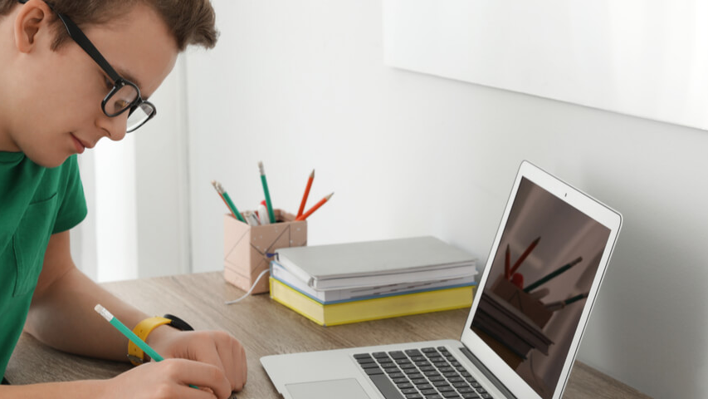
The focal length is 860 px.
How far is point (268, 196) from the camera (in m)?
1.327
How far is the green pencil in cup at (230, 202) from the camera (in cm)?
131.8
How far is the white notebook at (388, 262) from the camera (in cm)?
117.2
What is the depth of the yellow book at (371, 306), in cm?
116.8
